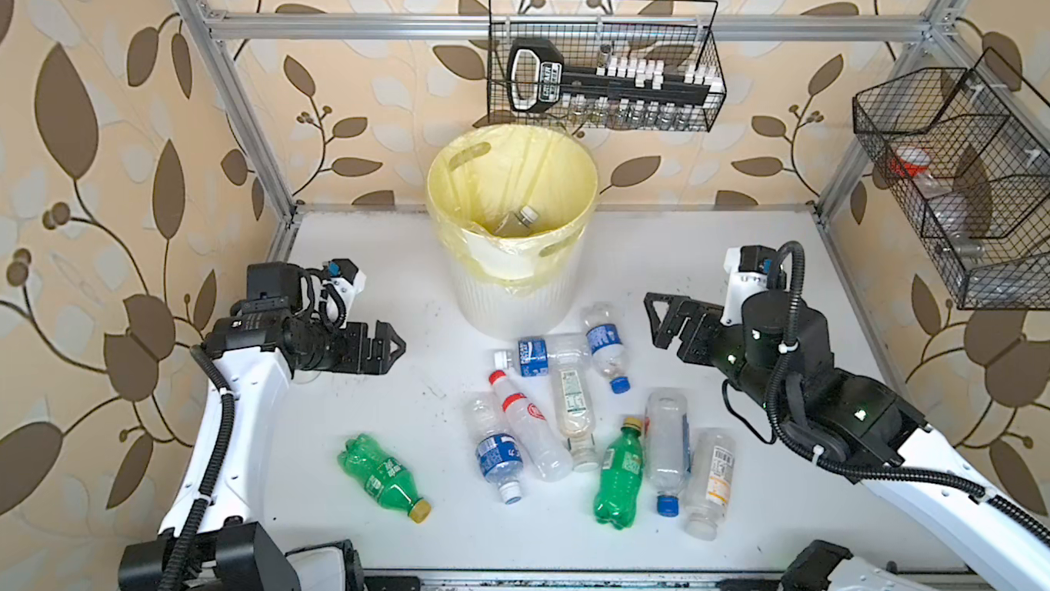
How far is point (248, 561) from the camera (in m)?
0.394
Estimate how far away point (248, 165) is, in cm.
112.8
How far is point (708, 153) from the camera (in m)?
1.148
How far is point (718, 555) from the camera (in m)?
0.796
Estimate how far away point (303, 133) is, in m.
1.117
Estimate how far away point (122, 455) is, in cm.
78.4
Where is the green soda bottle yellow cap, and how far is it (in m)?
(382, 475), 0.809 m
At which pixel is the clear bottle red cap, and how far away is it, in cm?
(538, 442), 85.7 cm
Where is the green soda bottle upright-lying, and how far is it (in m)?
(618, 502), 0.830 m
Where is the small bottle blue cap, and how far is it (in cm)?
(605, 332), 96.5 cm
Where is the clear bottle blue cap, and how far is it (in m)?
(668, 422), 0.894 m
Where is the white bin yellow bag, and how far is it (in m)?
(511, 207), 1.065 m
